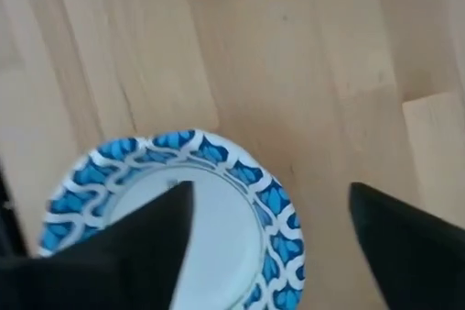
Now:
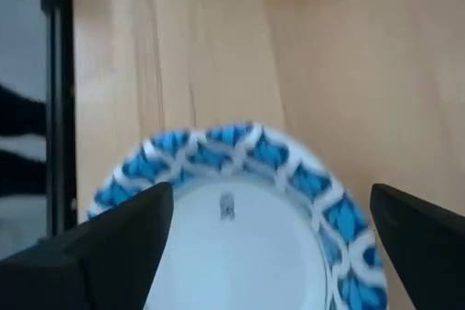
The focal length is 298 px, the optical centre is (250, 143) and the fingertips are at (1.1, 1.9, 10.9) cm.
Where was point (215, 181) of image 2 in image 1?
[161, 169]
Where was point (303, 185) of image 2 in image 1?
[240, 175]
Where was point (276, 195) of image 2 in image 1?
[216, 174]
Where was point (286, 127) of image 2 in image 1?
[219, 119]
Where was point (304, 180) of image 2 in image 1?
[241, 172]
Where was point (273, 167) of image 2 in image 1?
[214, 162]
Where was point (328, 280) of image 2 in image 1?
[262, 235]
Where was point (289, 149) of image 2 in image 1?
[228, 151]
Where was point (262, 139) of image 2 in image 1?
[204, 143]
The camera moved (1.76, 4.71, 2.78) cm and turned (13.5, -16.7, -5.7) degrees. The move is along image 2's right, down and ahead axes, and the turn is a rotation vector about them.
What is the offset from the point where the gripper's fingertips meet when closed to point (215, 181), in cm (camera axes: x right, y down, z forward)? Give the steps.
Same point in image 1: (161, 169)
Lens distortion: small
With the camera's turn undone = (161, 169) rotated by (-13.5, 16.7, 5.7) degrees = (243, 235)
Shift in y = 235 - 181 = 54 px
Pixels from centre = 235 - 143 = 92 px
Depth = (focal length * move down - pixels from centre * move ahead) / shift = (298 * 4.71 - 92 * 2.78) / 54 = (1403.58 - 255.76) / 54 = 1147.82 / 54 = 21.3 cm
Right of the camera = (x - centre x) * depth / focal length = (215 - 250) * 21.3 / 298 = -2.5 cm
Down from the camera = (y - centre y) * depth / focal length = (181 - 143) * 21.3 / 298 = 2.7 cm
Offset = (right, down, depth) - fingertips = (-2.5, 2.7, 21.3) - (1.1, 1.9, 10.9) = (-3.6, 0.8, 10.4) cm
Between the fingers? no
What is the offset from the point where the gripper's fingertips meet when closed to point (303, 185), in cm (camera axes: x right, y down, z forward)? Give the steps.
Same point in image 1: (240, 175)
Lens distortion: small
With the camera's turn undone = (240, 175) rotated by (-13.5, 16.7, 5.7) degrees = (324, 255)
Shift in y = 255 - 185 = 70 px
Pixels from centre = 255 - 143 = 112 px
Depth = (focal length * move down - pixels from centre * move ahead) / shift = (298 * 4.71 - 112 * 2.78) / 70 = (1403.58 - 311.36) / 70 = 1092.22 / 70 = 15.6 cm
Right of the camera = (x - centre x) * depth / focal length = (303 - 250) * 15.6 / 298 = 2.8 cm
Down from the camera = (y - centre y) * depth / focal length = (185 - 143) * 15.6 / 298 = 2.2 cm
Offset = (right, down, depth) - fingertips = (2.8, 2.2, 15.6) - (1.1, 1.9, 10.9) = (1.7, 0.3, 4.7) cm
Between the fingers? no
